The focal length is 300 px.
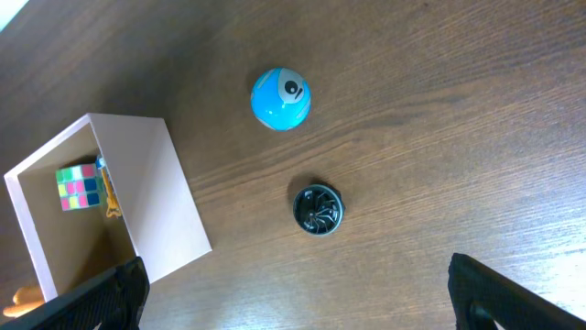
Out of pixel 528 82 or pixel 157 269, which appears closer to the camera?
pixel 528 82

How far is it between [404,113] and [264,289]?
25.8cm

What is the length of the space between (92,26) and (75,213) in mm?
281

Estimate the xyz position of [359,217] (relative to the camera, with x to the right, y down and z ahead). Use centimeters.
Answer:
(7.2, 5.6, 30.9)

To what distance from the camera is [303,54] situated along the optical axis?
12.56 inches

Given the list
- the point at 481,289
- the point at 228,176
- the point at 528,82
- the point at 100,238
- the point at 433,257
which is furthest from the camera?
the point at 100,238

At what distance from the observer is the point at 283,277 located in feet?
1.148

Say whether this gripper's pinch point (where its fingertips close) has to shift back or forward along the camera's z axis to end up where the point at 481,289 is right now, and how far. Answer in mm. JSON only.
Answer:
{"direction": "back", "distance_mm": 19}

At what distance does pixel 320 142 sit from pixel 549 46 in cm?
20.8

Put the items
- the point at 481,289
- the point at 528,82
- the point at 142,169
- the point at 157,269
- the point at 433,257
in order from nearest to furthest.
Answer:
the point at 481,289
the point at 528,82
the point at 433,257
the point at 157,269
the point at 142,169

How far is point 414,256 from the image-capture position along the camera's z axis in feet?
0.954

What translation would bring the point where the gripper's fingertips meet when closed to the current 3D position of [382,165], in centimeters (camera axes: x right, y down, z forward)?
(9.2, -3.3, 20.1)

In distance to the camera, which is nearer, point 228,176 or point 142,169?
point 142,169

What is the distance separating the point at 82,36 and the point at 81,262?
0.340 metres

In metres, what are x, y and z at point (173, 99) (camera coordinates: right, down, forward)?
(-0.155, -0.086, 0.394)

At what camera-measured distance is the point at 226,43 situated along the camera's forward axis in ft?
1.167

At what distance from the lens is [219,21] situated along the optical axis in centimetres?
35.7

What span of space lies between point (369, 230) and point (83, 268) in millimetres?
394

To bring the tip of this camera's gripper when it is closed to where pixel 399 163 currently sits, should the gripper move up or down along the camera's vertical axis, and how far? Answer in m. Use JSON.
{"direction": "up", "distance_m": 0.035}

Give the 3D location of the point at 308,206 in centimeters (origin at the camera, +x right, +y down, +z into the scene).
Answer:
(1.8, 4.4, 30.6)

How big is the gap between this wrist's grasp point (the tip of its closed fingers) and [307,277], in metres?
0.262

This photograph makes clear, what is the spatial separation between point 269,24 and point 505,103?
0.246m

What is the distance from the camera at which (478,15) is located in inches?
10.04

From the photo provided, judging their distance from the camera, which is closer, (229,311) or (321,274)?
(321,274)

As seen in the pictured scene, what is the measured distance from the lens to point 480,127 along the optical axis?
0.261 meters

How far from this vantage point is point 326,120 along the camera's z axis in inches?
12.41

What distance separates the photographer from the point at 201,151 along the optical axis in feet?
1.254
